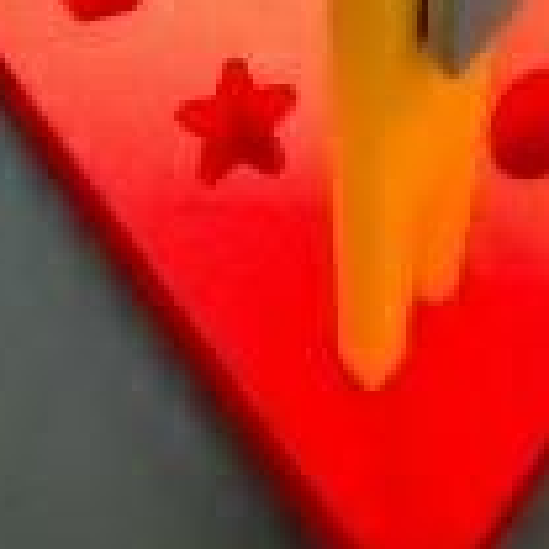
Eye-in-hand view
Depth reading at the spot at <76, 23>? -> 284 millimetres
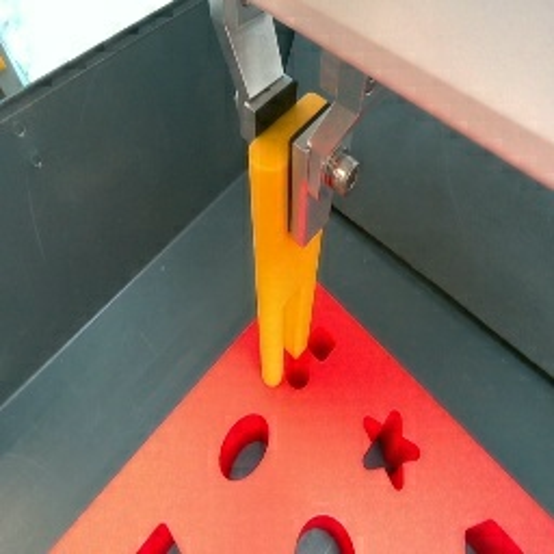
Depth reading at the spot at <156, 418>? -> 280 millimetres
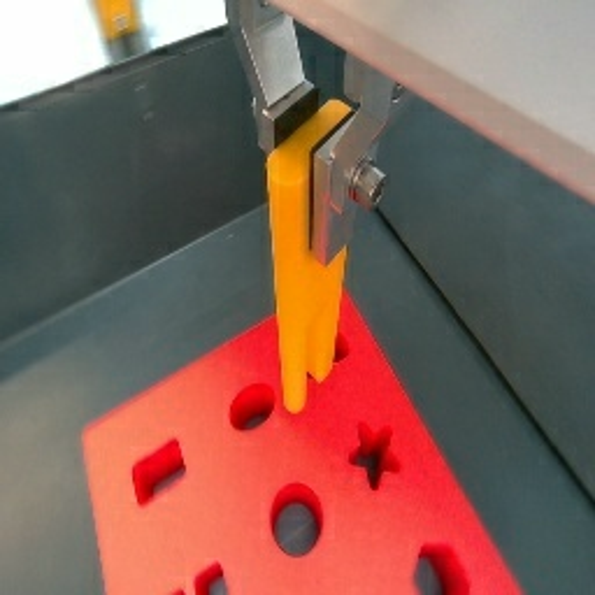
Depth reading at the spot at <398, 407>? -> 280 millimetres
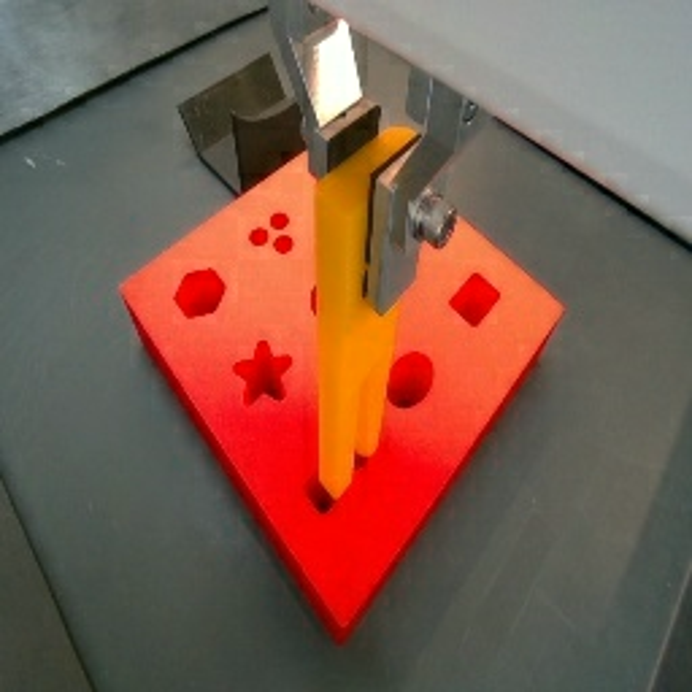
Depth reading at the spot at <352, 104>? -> 120 millimetres
